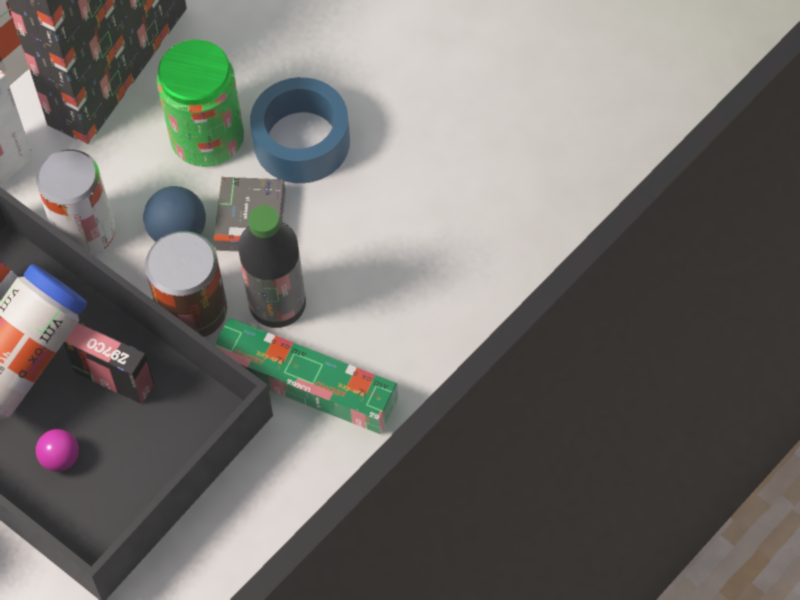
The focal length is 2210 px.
### The jar located at x=200, y=103: less than 6m from camera? Yes or no?
yes

### Tell me how far into the scene the box located at x=109, y=362 sits, measured from the camera. Use m.
2.23m

### Give me the range from the camera to pixel x=209, y=77. Use m.
2.31m

### Give me the range from the camera to pixel x=789, y=125. Use m.
2.05m

### Give me the range from the camera to pixel x=175, y=478. Use m.
2.17m

### Let me know the depth of pixel x=222, y=219. Use m.
2.36m

